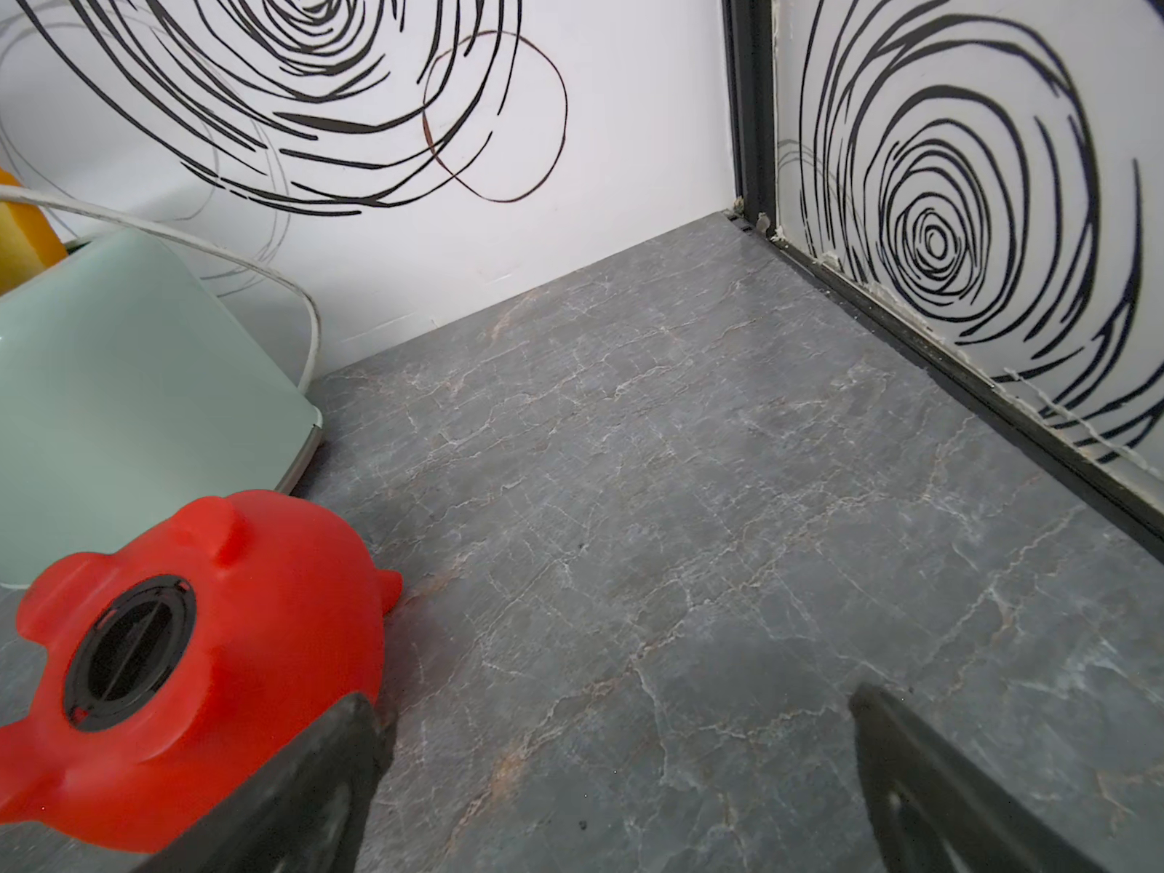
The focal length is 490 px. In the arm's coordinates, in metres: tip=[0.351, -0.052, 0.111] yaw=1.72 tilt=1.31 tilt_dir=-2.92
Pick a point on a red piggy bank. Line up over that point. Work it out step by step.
Red piggy bank: pixel (208, 634)
Going straight down, the gripper lands at: (695, 838)
Gap right in the image ≈ -0.134 m
Gap up in the image ≈ 0.035 m
Image right, in the arm's axes = (cos(yaw), sin(yaw)) = (cos(1.72), sin(1.72)) = (-0.149, 0.989)
Image up, in the arm's axes = (-sin(yaw), cos(yaw)) = (-0.989, -0.149)
Move = gap right × image right + gap up × image up = -0.134 × (-0.149, 0.989) + 0.035 × (-0.989, -0.149) = (-0.015, -0.138) m
New position = tip + move = (0.351, -0.052) + (-0.015, -0.138) = (0.336, -0.190) m
Length of the move = √((-0.015)² + (-0.138)²) = 0.139 m
Already lined up (within 0.02 m)? 0.139 ≥ 0.02, so no
